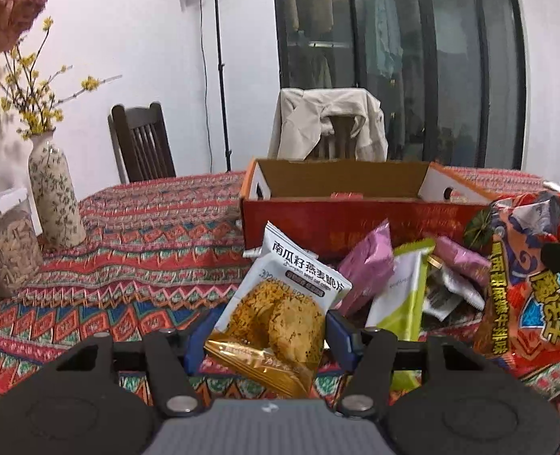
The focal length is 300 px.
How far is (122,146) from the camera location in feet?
2.57

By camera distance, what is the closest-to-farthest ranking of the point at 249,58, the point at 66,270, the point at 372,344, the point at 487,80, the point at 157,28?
the point at 372,344 < the point at 66,270 < the point at 157,28 < the point at 249,58 < the point at 487,80

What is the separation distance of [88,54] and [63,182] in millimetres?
489

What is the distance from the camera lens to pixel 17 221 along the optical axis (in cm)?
28.8

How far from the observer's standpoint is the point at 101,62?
0.66 metres

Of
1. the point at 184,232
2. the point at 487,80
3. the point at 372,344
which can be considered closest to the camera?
the point at 372,344

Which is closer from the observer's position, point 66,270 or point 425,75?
point 66,270

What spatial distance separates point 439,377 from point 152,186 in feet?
2.37

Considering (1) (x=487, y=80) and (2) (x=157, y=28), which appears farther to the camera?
(1) (x=487, y=80)

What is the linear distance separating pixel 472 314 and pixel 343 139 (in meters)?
1.25

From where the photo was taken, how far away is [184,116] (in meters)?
1.46

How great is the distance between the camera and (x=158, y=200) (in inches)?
22.69

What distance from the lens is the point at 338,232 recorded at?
1.000ft

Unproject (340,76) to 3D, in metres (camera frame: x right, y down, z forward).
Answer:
(0.457, -1.145, 2.035)

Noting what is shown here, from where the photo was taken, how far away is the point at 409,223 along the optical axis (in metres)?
0.30

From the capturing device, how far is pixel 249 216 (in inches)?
11.66

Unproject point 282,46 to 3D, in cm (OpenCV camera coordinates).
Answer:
(2.6, -124.0, 179.2)

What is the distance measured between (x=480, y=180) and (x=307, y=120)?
0.85 metres

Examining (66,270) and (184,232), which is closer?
(66,270)

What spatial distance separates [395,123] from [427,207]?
2.39 metres

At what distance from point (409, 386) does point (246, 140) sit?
1878 millimetres

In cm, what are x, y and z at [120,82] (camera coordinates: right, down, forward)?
(-51.1, -47.9, 79.4)

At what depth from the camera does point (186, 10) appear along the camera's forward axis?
1.43 meters
